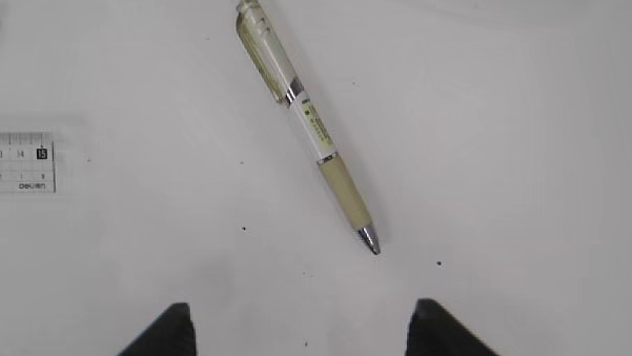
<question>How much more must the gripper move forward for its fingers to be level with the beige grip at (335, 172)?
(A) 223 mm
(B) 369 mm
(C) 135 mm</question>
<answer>C</answer>
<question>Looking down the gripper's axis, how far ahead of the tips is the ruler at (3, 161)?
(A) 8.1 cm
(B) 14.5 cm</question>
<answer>B</answer>
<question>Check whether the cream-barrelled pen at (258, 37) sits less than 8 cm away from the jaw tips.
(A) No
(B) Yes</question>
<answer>A</answer>
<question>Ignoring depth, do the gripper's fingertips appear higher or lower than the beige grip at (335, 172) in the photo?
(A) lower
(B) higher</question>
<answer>A</answer>
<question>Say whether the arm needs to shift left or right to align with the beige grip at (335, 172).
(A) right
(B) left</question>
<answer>A</answer>
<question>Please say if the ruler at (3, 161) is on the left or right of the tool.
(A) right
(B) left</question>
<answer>B</answer>
